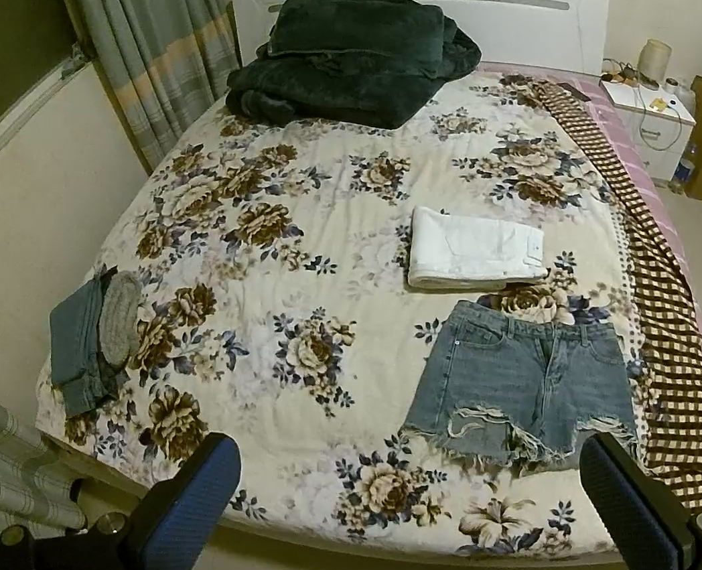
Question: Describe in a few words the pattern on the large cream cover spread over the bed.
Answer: Brown and dark blue flowers

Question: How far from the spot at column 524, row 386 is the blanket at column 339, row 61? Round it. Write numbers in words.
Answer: One hundred forty centimetres

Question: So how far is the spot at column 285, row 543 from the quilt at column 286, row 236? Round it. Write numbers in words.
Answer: Ninety-six centimetres

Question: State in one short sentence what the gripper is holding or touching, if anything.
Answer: The gripper is not holding anything.

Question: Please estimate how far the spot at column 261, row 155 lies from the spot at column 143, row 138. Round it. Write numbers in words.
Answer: Seventy-two centimetres

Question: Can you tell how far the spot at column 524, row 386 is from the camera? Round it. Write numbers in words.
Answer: Eighty centimetres

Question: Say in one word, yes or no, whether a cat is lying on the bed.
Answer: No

